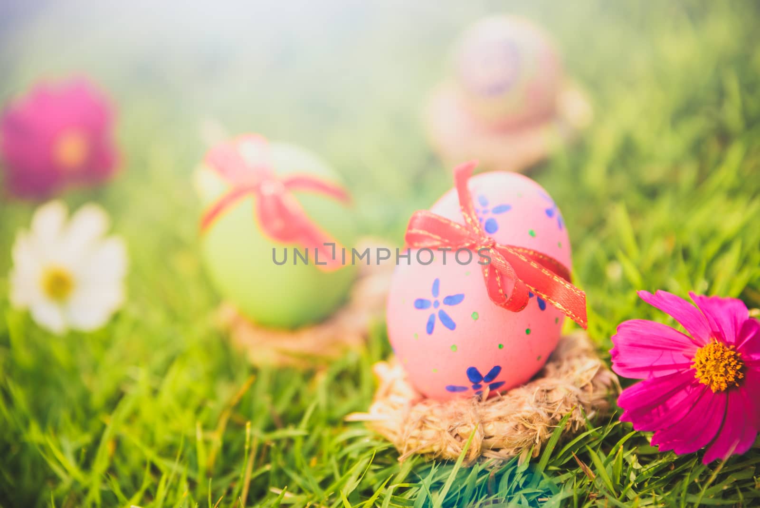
<question>I'm trying to figure out if the green easter egg at pixel <254, 249> or the straw nest at pixel <496, 412> is closer to the camera. Which?</question>
<answer>the straw nest</answer>
<question>Tell me how far it is between the straw nest at pixel <496, 412> and the daisy petal at pixel <650, 350>.</question>
<answer>I'd say 3.8 cm.</answer>
<question>Of the daisy petal at pixel <650, 350> and the white daisy flower at pixel <68, 269>, which sits deeper in the scene?</question>
<answer>The white daisy flower is farther.</answer>
